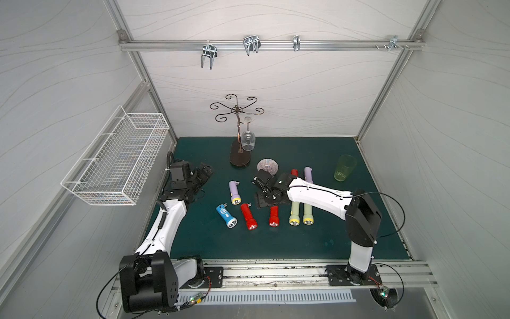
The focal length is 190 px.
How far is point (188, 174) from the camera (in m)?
0.666
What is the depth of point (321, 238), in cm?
86.0
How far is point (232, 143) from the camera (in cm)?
119.2
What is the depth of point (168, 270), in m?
0.409
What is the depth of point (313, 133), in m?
1.233
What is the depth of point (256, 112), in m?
0.896
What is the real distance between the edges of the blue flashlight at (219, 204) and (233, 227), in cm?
12.2
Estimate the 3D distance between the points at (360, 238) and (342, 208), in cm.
8.9
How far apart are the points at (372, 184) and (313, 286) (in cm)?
60.7
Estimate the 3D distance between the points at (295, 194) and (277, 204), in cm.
21.8
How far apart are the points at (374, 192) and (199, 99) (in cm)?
104.8
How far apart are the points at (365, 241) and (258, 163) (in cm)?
65.1
